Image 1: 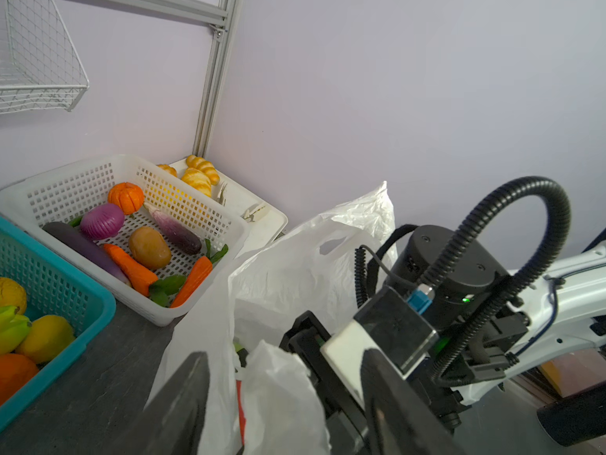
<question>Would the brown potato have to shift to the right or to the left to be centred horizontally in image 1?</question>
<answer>Right</answer>
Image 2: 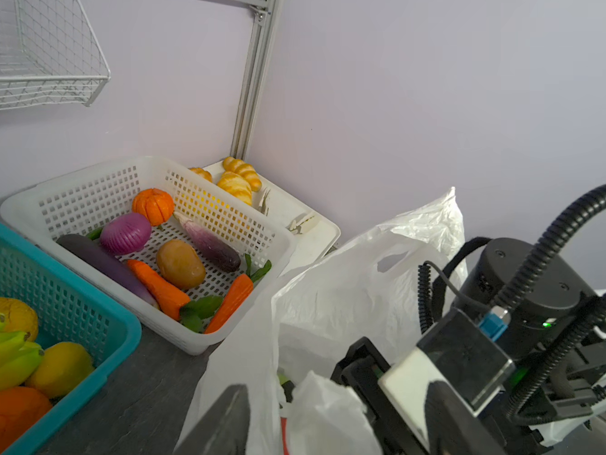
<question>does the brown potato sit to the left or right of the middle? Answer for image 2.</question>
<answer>Left</answer>
